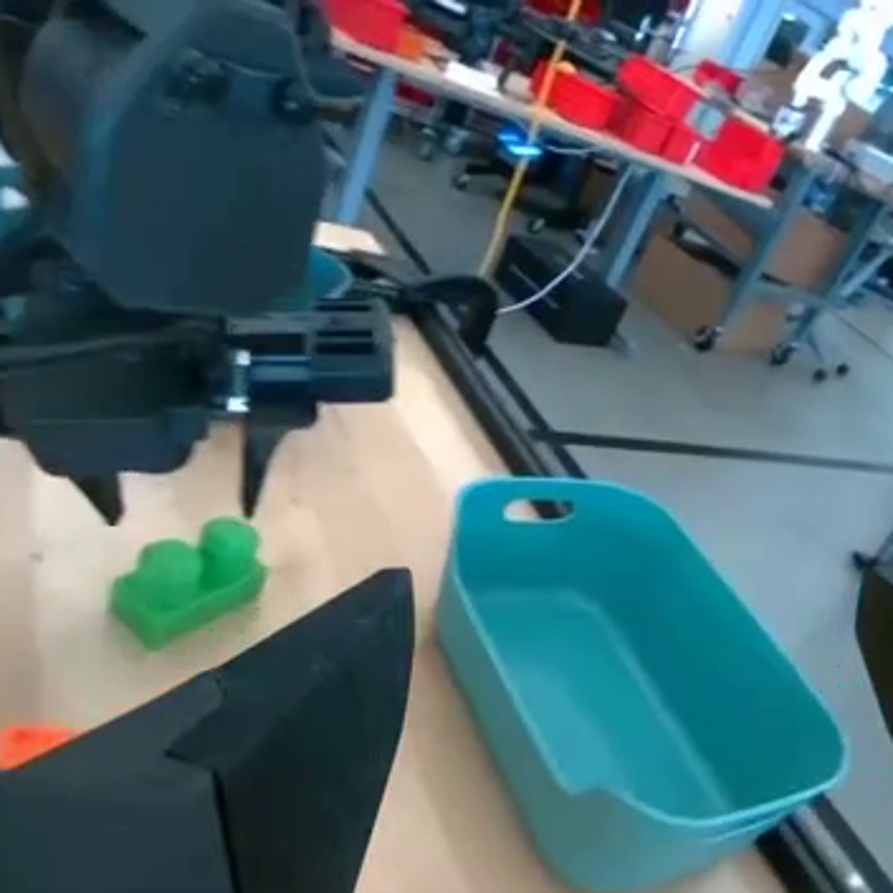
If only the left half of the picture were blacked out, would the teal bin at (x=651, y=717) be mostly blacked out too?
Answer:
no
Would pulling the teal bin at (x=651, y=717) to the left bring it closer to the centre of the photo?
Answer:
yes
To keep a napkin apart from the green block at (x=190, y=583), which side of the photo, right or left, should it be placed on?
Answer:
right
